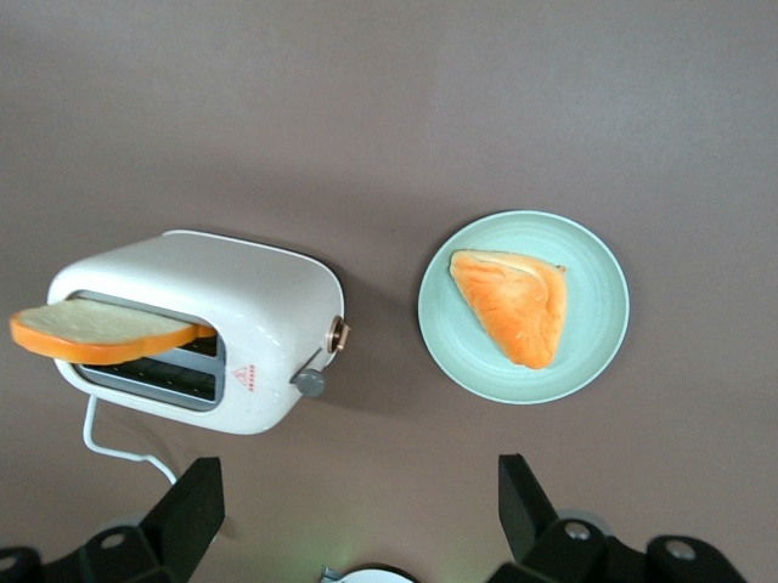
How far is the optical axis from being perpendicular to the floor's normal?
70 deg
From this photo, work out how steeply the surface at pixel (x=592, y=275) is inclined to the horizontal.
11 deg
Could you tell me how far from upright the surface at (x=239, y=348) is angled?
90 deg
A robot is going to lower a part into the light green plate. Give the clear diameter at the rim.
0.18m
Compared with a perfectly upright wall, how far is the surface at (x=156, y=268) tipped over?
4 deg
